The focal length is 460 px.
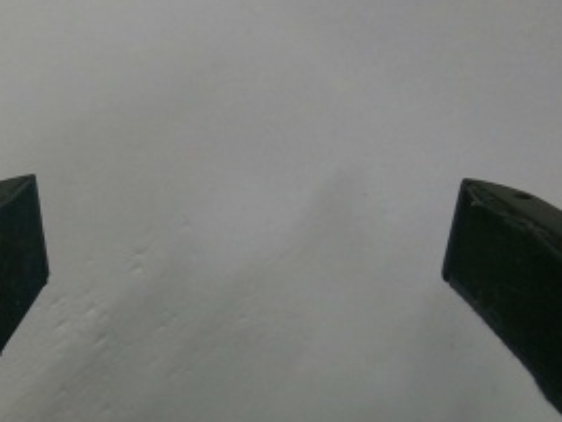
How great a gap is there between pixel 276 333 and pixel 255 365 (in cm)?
1.1

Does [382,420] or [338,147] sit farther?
[338,147]

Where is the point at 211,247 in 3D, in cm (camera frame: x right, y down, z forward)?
(-2.2, 1.1, 13.9)

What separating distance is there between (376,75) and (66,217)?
11.9 cm

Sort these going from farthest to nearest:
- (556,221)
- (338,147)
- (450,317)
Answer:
1. (338,147)
2. (450,317)
3. (556,221)

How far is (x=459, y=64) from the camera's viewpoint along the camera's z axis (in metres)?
0.177

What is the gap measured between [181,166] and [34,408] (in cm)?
8.3

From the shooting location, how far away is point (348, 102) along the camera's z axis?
0.544 feet

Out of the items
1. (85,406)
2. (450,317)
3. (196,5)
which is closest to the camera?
(85,406)

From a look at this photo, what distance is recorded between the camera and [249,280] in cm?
13.6

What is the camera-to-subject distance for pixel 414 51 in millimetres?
178

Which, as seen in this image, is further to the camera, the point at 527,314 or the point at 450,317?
the point at 450,317

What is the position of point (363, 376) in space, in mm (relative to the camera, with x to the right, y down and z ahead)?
(22, 45, 129)

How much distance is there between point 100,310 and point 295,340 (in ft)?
0.185

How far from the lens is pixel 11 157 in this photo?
14.5 centimetres

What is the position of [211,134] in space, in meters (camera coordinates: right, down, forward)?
(-0.024, -0.026, 0.155)

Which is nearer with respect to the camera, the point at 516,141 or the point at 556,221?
the point at 556,221

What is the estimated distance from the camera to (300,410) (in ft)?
0.404

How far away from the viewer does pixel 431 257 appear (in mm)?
145

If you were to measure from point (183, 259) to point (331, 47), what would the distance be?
98 millimetres

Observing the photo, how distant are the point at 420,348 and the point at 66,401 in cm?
9.8

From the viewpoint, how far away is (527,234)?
80 mm

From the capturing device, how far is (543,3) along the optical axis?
0.194 m
